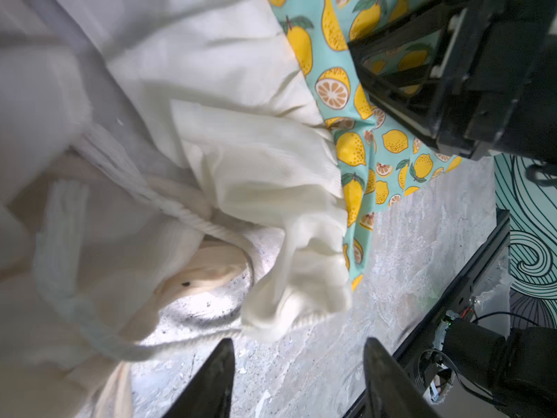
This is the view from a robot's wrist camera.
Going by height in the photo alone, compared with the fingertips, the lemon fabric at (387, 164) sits higher.
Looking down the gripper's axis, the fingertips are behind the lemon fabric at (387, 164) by 0.115 meters.
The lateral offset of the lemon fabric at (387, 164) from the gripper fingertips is 0.068 meters to the right.
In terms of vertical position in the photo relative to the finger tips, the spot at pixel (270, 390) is further down.
